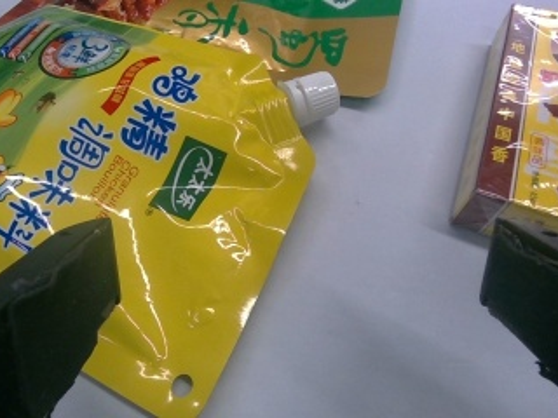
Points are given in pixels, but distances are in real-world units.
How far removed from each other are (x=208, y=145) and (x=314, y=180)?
0.156ft

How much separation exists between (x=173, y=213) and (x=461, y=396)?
0.387ft

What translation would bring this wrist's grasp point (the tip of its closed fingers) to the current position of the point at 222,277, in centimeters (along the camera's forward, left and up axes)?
(2.1, 2.5, -1.6)

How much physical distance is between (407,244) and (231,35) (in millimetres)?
143

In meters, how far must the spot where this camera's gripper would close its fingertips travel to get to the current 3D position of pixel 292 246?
0.038

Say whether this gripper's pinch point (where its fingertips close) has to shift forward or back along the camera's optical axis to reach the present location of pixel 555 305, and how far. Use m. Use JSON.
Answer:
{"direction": "back", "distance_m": 0.041}

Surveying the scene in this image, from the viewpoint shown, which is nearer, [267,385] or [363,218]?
[267,385]

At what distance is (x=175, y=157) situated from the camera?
0.502ft

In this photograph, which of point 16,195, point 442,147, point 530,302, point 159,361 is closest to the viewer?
point 530,302

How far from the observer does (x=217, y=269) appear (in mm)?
135

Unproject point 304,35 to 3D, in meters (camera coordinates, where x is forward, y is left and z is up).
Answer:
(0.206, -0.014, 0.094)

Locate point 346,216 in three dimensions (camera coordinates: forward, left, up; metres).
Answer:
(0.156, -0.027, -0.003)

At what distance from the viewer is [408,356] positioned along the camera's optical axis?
13.0cm

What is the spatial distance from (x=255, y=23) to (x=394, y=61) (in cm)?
7.9

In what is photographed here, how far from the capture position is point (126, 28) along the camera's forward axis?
0.640ft

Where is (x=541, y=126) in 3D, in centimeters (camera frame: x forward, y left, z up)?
(14.7, -10.0, 3.2)

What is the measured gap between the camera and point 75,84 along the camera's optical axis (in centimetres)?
16.3

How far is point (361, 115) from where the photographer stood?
0.600 ft

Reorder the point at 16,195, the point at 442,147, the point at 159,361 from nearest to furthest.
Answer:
the point at 159,361, the point at 16,195, the point at 442,147

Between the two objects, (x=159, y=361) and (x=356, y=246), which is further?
(x=356, y=246)

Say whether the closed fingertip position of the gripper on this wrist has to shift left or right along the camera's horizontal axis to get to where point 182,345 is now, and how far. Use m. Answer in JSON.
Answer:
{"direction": "left", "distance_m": 0.037}

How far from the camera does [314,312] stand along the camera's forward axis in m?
0.137

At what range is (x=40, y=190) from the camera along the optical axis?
0.145 metres

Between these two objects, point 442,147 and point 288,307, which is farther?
point 442,147

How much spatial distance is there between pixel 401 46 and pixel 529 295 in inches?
6.68

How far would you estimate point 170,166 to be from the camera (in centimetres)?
15.3

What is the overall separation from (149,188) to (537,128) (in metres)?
0.152
